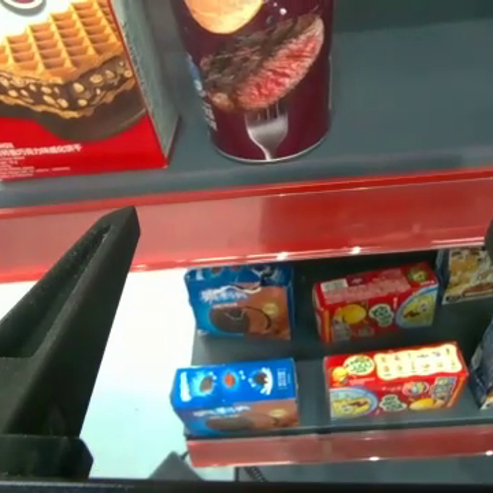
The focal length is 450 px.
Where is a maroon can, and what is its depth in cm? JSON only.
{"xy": [256, 41], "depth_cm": 17.8}
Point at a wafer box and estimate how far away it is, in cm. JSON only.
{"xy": [37, 69], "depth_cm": 18.6}
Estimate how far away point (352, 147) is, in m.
0.225
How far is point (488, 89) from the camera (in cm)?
24.8
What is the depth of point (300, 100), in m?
0.202
